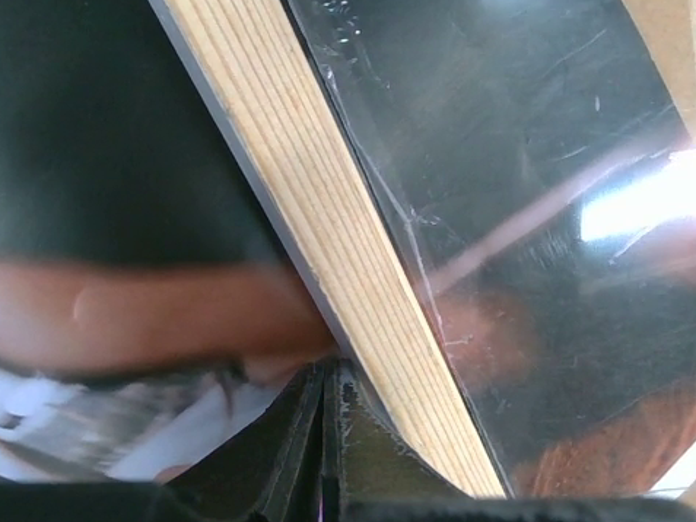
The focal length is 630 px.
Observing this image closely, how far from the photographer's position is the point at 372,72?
128 millimetres

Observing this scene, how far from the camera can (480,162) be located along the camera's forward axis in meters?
0.15

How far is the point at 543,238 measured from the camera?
0.16m

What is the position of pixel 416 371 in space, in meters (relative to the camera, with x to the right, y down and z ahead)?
(0.016, 0.026, 0.146)

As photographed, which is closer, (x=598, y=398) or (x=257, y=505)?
(x=257, y=505)

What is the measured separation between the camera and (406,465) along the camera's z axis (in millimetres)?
85

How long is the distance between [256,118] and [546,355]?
107 mm

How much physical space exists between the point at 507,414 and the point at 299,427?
3.81 inches

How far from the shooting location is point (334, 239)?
0.425 feet

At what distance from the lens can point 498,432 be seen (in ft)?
0.58

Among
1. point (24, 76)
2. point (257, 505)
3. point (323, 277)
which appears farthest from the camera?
point (323, 277)

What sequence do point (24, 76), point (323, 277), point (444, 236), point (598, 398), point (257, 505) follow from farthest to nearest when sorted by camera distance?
point (598, 398)
point (444, 236)
point (323, 277)
point (24, 76)
point (257, 505)

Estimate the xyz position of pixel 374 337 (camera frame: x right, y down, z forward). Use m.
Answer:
(0.006, 0.017, 0.138)

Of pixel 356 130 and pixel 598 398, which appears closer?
pixel 356 130

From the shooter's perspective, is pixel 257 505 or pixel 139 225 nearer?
pixel 257 505

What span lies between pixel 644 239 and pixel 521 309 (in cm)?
4.2

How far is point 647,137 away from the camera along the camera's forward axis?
0.16 meters

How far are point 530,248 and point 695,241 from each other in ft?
0.19

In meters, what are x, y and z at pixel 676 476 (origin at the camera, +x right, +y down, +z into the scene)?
(0.115, 0.076, 0.215)

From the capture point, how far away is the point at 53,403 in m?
0.13

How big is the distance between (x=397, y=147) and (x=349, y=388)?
0.173ft

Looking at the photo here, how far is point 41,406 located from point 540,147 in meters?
0.13

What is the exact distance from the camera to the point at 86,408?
0.13 metres
